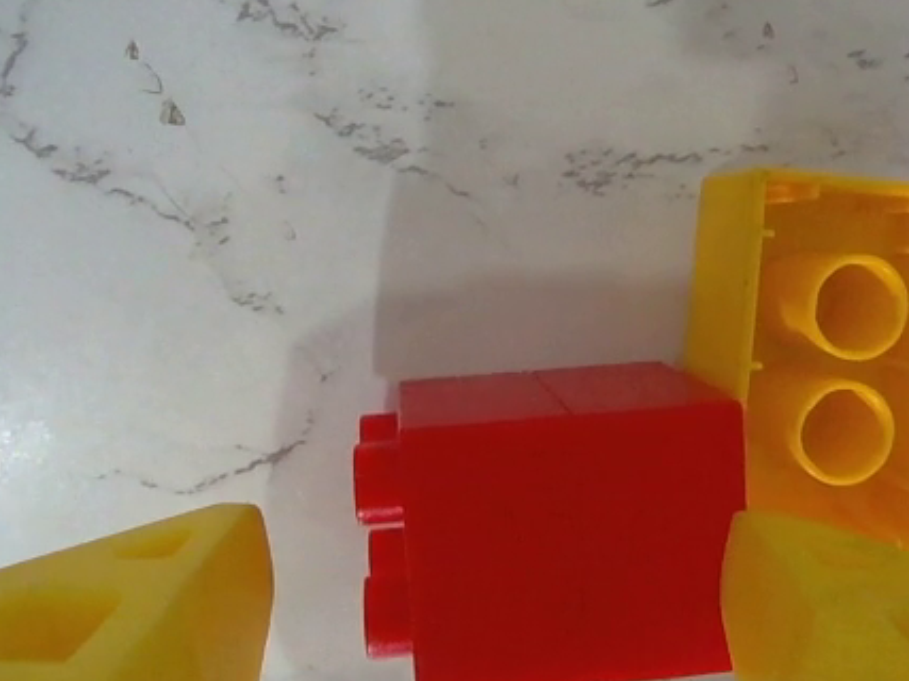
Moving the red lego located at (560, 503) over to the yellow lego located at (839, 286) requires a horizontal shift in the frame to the right.
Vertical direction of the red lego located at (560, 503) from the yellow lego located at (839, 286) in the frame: down
